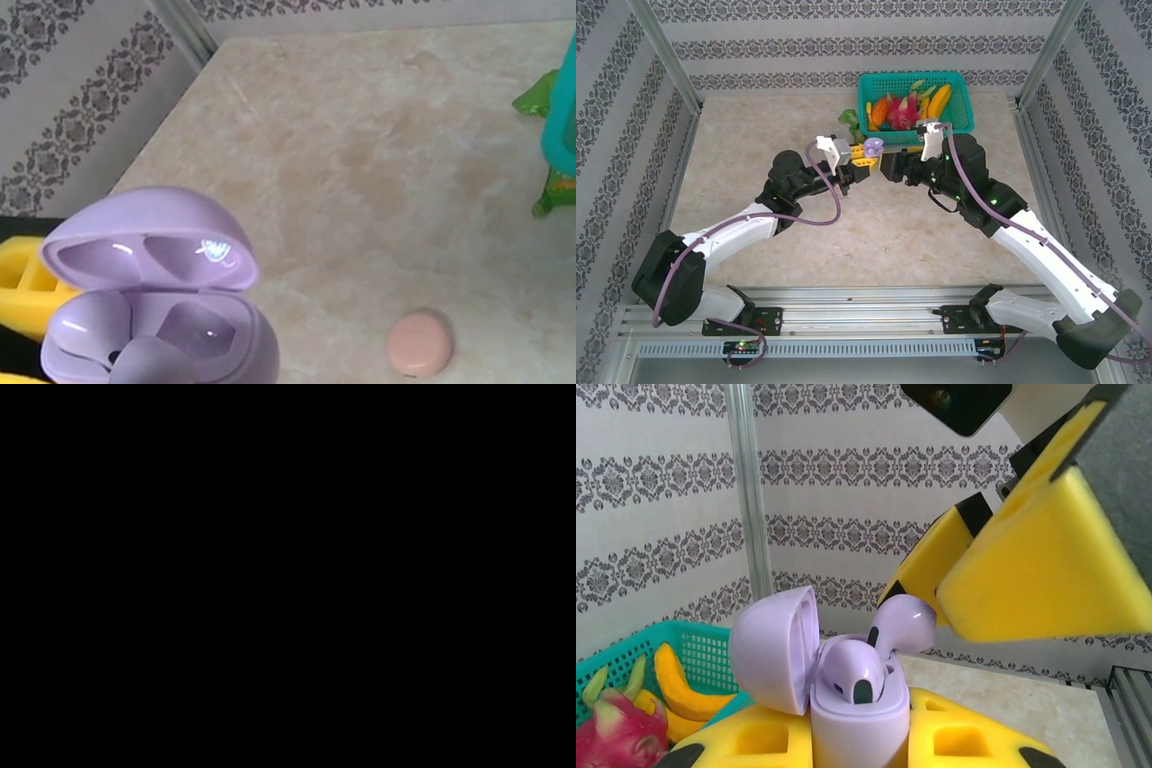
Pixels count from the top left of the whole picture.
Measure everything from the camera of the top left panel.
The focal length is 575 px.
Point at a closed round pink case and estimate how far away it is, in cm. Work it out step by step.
Pixel: (418, 342)
Opposite edges: (386, 356), (452, 333)
Size in the image = sqrt((452 - 386)**2 + (356 - 333)**2) = 70 px
True size ~ 5.1 cm
Distance from the camera = focal length * true size / size in the image = 575 * 5.1 / 70 = 41.9 cm
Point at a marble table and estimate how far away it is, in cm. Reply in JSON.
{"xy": [394, 178], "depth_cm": 55.8}
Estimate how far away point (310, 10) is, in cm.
75.6
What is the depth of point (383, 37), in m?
0.709
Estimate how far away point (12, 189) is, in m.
0.748
